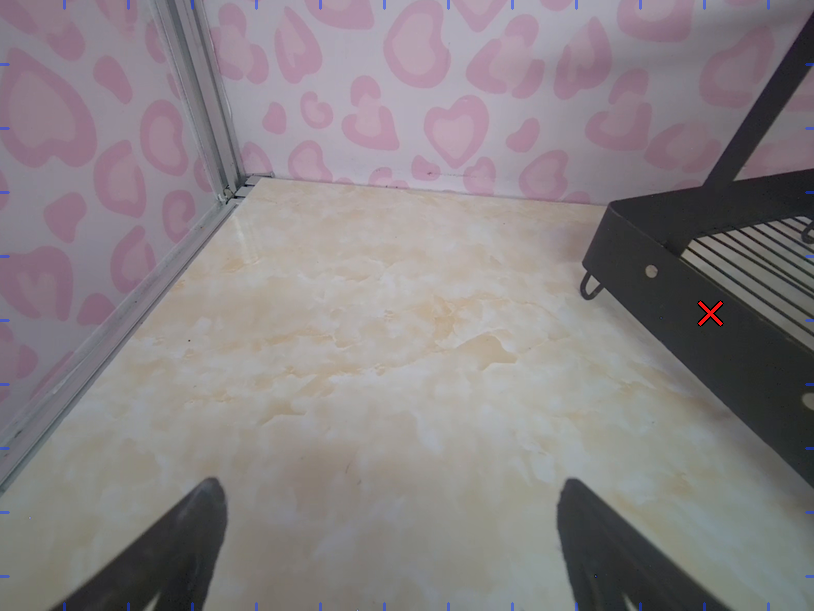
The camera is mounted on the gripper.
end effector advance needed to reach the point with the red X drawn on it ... 11.1cm.
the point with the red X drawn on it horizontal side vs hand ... Right.
